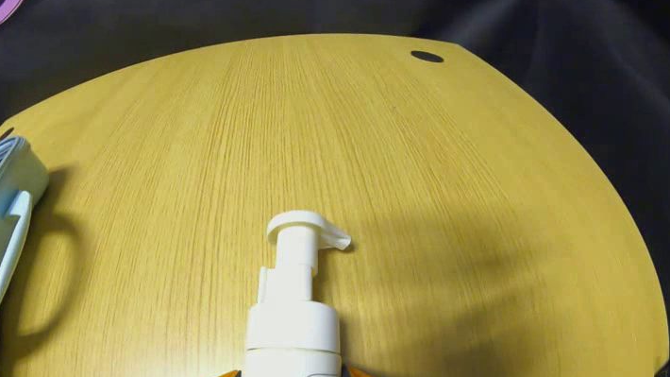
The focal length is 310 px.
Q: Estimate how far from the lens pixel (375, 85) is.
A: 35.4 cm.
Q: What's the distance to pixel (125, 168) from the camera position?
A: 24.8 cm.
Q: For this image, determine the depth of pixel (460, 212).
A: 21.4 cm.
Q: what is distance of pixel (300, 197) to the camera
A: 21.8 cm.
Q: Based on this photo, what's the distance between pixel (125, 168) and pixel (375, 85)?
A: 29.7 cm.
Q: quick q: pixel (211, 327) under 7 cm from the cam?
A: No.
